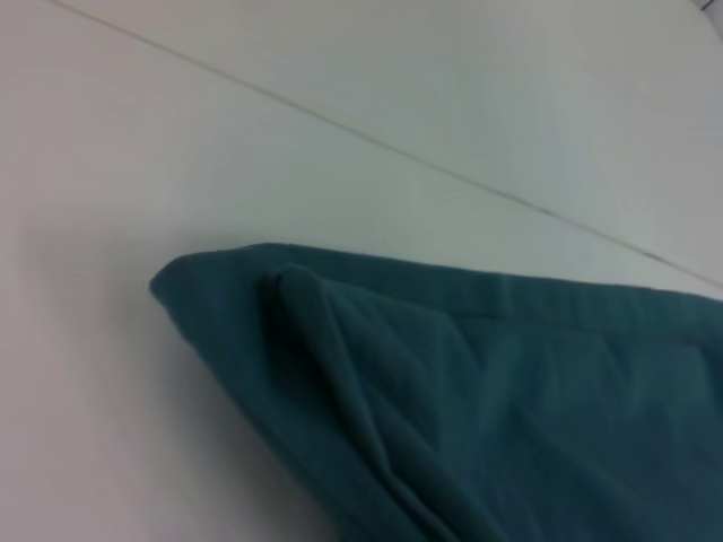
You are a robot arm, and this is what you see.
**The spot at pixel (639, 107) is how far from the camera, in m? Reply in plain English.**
The camera sees the spot at pixel (639, 107) at a depth of 0.622 m.

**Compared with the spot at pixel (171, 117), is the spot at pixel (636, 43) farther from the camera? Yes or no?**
yes

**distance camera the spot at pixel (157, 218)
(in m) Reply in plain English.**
Relative to the camera, the spot at pixel (157, 218) sits at a depth of 0.245 m.

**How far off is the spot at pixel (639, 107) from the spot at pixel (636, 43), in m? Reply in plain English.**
The Euclidean distance from the spot at pixel (636, 43) to the spot at pixel (639, 107) measures 0.137 m.

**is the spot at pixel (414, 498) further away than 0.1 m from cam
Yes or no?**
yes

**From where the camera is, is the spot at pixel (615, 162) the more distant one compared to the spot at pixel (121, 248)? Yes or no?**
yes

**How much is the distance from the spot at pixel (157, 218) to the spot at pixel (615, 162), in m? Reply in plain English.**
distance from the spot at pixel (157, 218) to the spot at pixel (615, 162) is roughly 0.390 m

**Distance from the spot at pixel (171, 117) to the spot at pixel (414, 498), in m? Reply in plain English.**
The spot at pixel (414, 498) and the spot at pixel (171, 117) sit about 0.172 m from each other.

